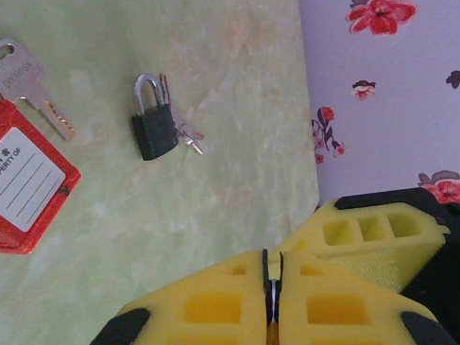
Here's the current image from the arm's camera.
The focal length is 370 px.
> Would pulling the red padlock at <20, 180> to the right bring it closer to the centre of the photo?
yes
> Is it wrong to say the red padlock at <20, 180> isn't to the left of the small black padlock at <154, 129>?
yes
> If you crop this photo a little at a time from the top edge, which of the silver key at <16, 75> or the red padlock at <20, 180> gets cut off first?
the silver key
> Relative to the silver key at <16, 75>, is the camera's pointing error a leftward one?
no
> Making a collage where they overlap and the real depth order is kept, which of the silver key at <16, 75> or the small black padlock at <154, 129> goes in front?
the silver key
> At a constant speed, which of the silver key at <16, 75> or the small black padlock at <154, 129> would the camera reach later if heading straight for it?
the small black padlock
